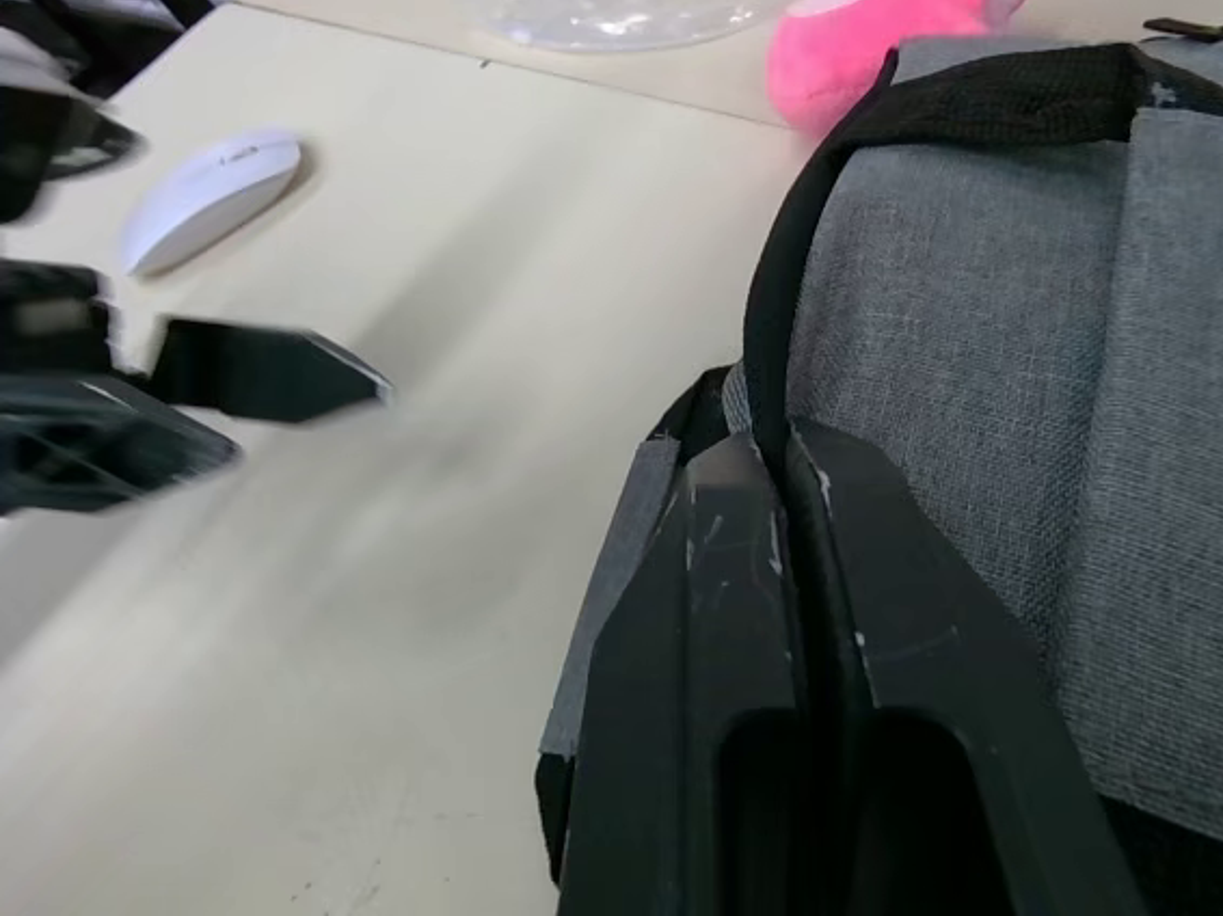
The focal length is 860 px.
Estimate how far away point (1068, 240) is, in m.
0.12
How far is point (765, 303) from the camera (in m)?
0.10
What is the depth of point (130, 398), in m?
0.17
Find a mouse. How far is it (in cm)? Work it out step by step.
Pixel: (208, 197)
Edge pixels: (123, 253), (299, 139)
Apparent size = sqrt((299 - 123)**2 + (253 - 139)**2) = 210 px
Actual size ~ 10.6 cm
Depth = focal length * actual size / apparent size = 860 * 10.6 / 210 = 43.4 cm
